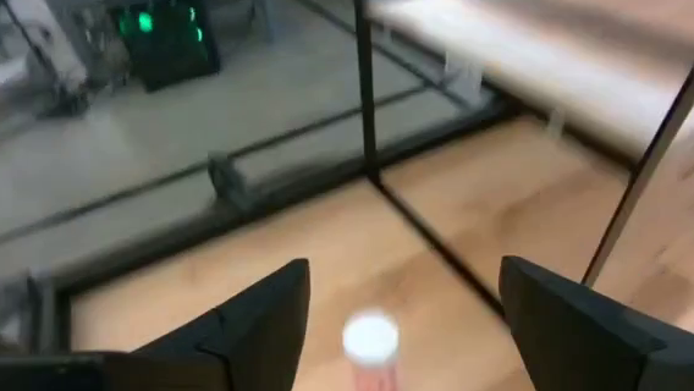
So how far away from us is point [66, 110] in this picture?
The depth is 238.6 cm.
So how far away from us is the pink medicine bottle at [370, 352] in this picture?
The depth is 17.4 cm.
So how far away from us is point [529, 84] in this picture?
The depth is 16.5 cm.
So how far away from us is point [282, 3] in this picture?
The depth is 341.0 cm.
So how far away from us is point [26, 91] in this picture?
The depth is 258.7 cm.
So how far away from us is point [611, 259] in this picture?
The depth is 26.9 cm.
